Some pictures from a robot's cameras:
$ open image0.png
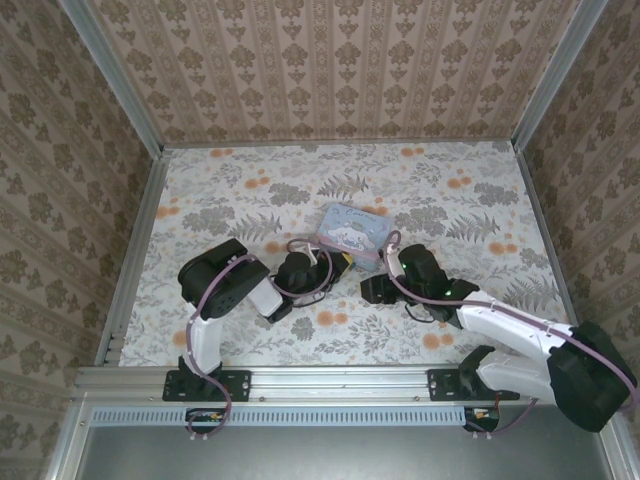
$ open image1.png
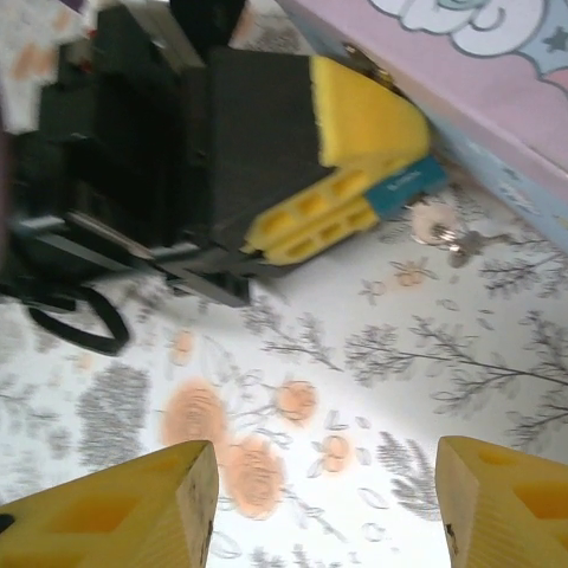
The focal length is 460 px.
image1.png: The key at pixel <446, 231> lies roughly 0.111m from the fingertips.
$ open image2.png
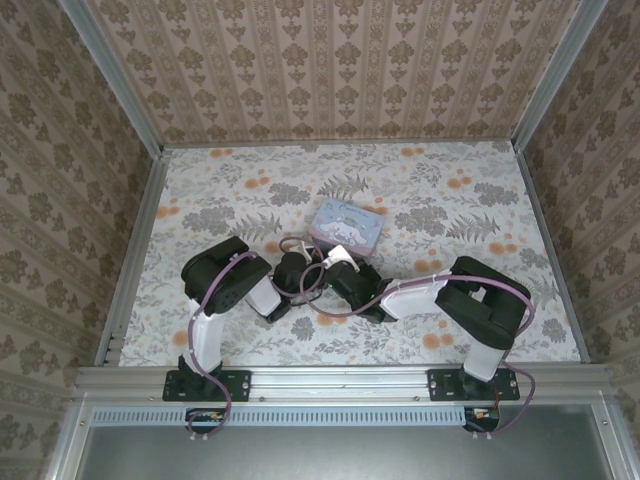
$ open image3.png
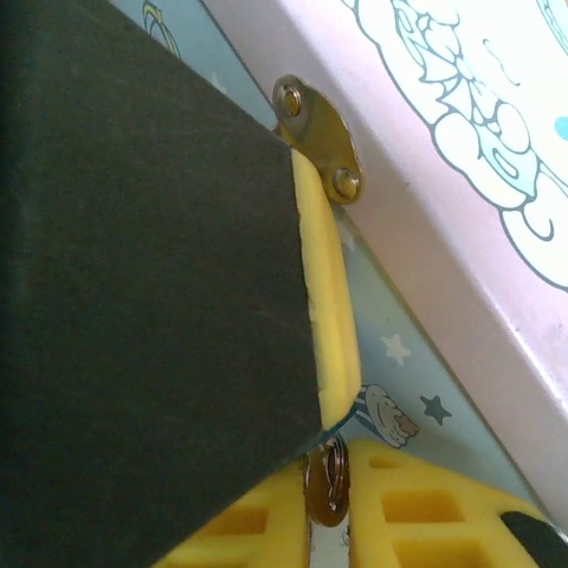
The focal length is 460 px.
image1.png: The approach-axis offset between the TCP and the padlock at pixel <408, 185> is 0.069m.
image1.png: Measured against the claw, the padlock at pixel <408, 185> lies right.
